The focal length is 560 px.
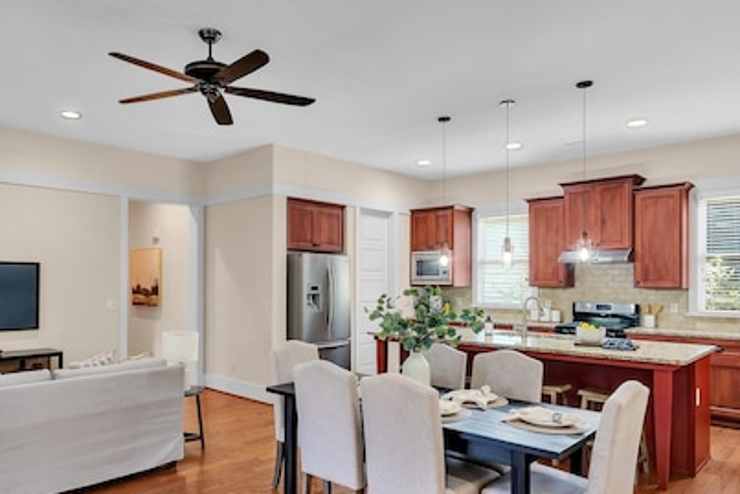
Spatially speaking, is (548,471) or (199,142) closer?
(548,471)

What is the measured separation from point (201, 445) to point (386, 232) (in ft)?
13.9

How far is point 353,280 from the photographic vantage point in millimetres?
7174

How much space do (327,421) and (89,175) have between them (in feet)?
14.9

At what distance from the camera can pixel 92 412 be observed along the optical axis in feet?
11.0

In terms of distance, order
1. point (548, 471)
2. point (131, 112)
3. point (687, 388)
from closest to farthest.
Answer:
point (548, 471)
point (687, 388)
point (131, 112)

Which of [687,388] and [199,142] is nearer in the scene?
[687,388]

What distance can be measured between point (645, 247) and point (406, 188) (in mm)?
3154

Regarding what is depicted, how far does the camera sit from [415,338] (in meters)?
3.06

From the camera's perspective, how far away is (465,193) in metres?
8.12

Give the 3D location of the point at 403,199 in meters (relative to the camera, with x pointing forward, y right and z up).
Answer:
(8.03, 0.44, 0.66)

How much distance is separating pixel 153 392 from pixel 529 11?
337 cm

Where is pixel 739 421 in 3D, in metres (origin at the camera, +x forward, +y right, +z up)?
(5.38, 3.38, -1.63)

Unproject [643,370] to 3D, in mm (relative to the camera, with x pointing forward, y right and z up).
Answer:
(4122, 1932, -889)

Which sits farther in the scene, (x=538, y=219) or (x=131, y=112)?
(x=538, y=219)

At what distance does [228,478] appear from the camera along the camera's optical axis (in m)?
3.75

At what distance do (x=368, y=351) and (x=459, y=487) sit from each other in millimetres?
4797

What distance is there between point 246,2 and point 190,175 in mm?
4093

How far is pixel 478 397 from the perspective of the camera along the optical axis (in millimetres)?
3067

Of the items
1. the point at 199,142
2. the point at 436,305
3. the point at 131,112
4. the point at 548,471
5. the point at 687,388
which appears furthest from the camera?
the point at 199,142

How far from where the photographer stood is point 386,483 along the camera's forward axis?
258 cm

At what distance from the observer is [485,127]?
5.66 m

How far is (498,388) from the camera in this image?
352 cm
